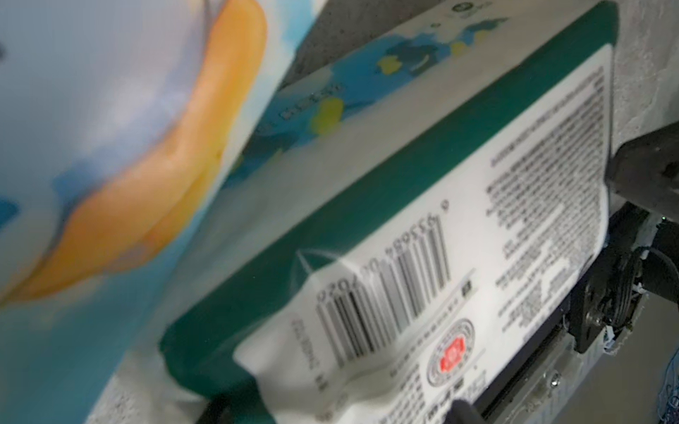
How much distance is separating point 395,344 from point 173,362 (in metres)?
0.049

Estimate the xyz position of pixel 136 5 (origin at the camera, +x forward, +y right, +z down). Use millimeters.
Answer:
(51, -23, -22)

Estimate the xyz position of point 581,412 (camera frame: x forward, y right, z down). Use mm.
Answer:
(428, 205, 156)

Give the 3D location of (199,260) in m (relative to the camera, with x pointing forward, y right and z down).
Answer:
(0.094, -0.027, 0.008)

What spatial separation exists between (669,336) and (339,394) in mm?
629

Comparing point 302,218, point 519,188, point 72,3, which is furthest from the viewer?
point 519,188

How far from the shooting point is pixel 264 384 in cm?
9.5

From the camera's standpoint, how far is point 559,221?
14.4 centimetres

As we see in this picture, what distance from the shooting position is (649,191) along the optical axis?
15.8 cm

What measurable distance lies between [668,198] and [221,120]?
0.159 metres

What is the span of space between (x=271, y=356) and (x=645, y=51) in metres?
0.321

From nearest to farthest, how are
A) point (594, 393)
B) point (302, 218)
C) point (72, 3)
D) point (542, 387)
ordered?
point (72, 3)
point (302, 218)
point (542, 387)
point (594, 393)

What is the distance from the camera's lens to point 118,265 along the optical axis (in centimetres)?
6.1

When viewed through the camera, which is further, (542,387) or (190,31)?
(542,387)

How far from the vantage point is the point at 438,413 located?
5.27 inches

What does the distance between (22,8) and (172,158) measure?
0.074 ft

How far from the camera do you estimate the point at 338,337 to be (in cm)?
10.1

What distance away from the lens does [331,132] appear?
4.41 inches

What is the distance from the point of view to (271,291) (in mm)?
92

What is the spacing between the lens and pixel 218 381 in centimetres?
9.1

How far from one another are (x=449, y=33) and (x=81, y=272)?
0.376 feet

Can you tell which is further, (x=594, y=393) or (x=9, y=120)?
(x=594, y=393)

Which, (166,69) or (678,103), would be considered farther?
(678,103)
